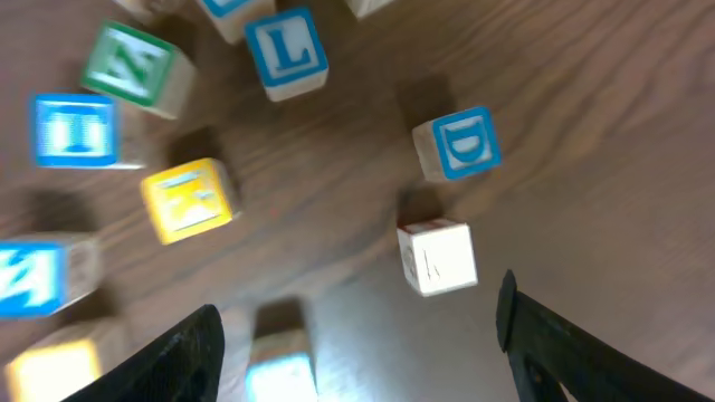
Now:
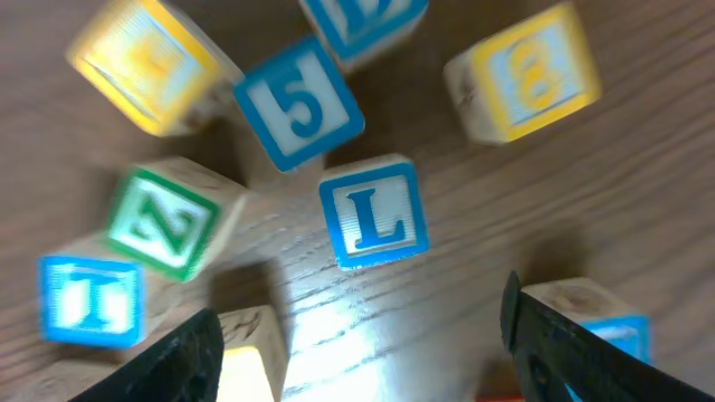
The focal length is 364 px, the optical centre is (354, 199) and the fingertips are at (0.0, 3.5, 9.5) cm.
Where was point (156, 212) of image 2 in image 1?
[125, 54]
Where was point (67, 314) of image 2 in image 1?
[56, 144]
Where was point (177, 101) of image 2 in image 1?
out of view
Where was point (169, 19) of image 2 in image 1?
out of view
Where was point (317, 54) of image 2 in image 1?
out of view
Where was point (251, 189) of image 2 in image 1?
[196, 63]
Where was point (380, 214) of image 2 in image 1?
[290, 46]
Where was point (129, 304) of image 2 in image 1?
[107, 132]
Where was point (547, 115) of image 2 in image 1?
out of view
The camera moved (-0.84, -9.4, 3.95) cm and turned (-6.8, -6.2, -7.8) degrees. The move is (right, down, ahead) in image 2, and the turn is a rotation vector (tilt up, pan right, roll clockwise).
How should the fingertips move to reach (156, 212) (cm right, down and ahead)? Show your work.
Match in image 1: (125, 54)
Lens distortion: small
Corrected for the turn = (125, 54) rotated by (6.8, 6.2, 7.8) degrees = (189, -16)
Shift in y = -16 - 212 = -228 px
Pixels from centre = -16 - 199 = -215 px
Depth = (focal length * move down - pixels from centre * move ahead) / shift = (364 * (-9.4) - (-215) * 3.95) / (-228) = (-3421.6 - (-849.25)) / (-228) = -2572.35 / (-228) = 11.3 cm
Right of the camera = (x - centre x) * depth / focal length = (156 - 354) * 11.3 / 364 = -6.1 cm
Down from the camera = (y - centre y) * depth / focal length = (212 - 199) * 11.3 / 364 = 0.4 cm
From the fingertips = (right, down, depth) - fingertips = (-6.1, 0.4, 11.3) - (0.0, 3.5, 9.5) = (-6.1, -3.1, 1.8) cm
Between the fingers? no
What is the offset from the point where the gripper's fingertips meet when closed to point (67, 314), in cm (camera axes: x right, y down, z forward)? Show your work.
Match in image 1: (56, 144)
Lens distortion: small
Corrected for the turn = (56, 144) rotated by (6.8, 6.2, 7.8) degrees = (121, 69)
Shift in y = 69 - 314 = -245 px
Pixels from centre = 69 - 199 = -130 px
Depth = (focal length * move down - pixels from centre * move ahead) / shift = (364 * (-9.4) - (-130) * 3.95) / (-245) = (-3421.6 - (-513.5)) / (-245) = -2908.1 / (-245) = 11.9 cm
Right of the camera = (x - centre x) * depth / focal length = (67 - 354) * 11.9 / 364 = -9.4 cm
Down from the camera = (y - centre y) * depth / focal length = (314 - 199) * 11.9 / 364 = 3.8 cm
From the fingertips = (right, down, depth) - fingertips = (-9.4, 3.8, 11.9) - (0.0, 3.5, 9.5) = (-9.4, 0.3, 2.4) cm
Between the fingers? no
